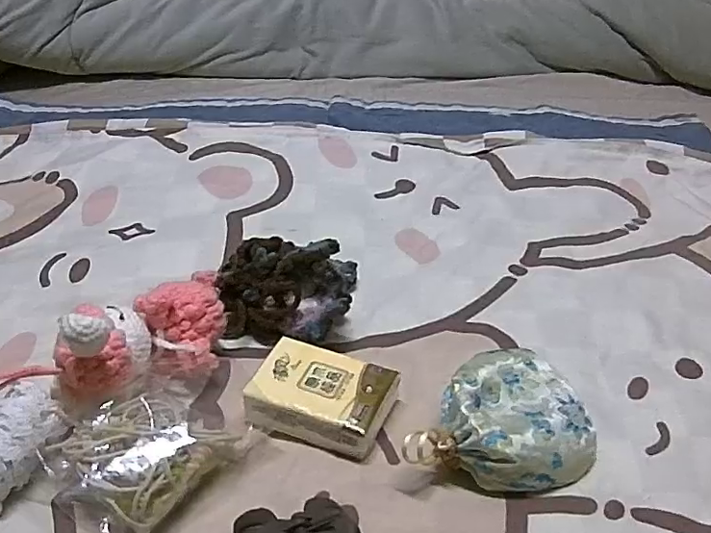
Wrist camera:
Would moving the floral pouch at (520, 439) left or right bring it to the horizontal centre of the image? left
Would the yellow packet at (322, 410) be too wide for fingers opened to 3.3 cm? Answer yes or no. yes
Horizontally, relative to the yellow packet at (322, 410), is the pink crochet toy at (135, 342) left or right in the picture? left
